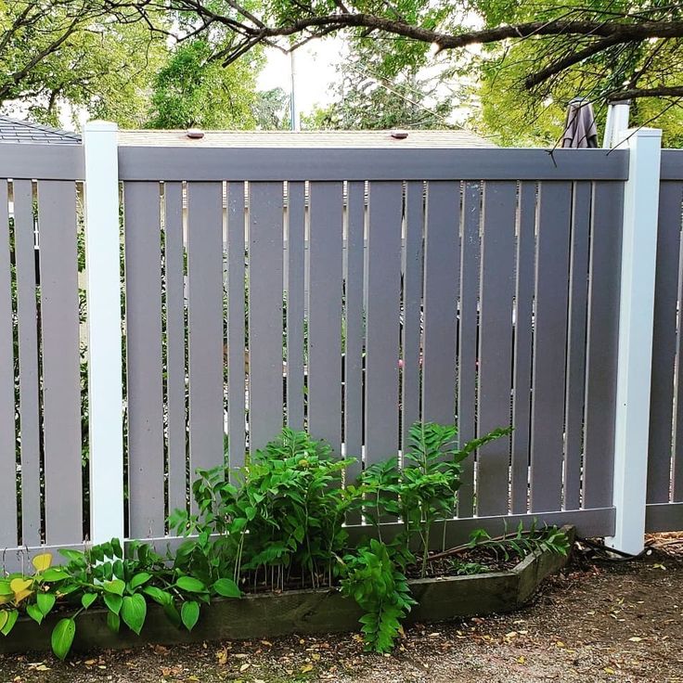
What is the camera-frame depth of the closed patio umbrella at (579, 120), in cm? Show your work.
Opposite edges: (578, 97), (578, 148)
True span parallel to the image plane: about 28.1 cm
Span in pixels = 148 - 97 = 51 px
Focal length: about 710 px
Distance from the camera = focal length * true span / span in pixels = 710 * 28.1 / 51 = 391.2 cm
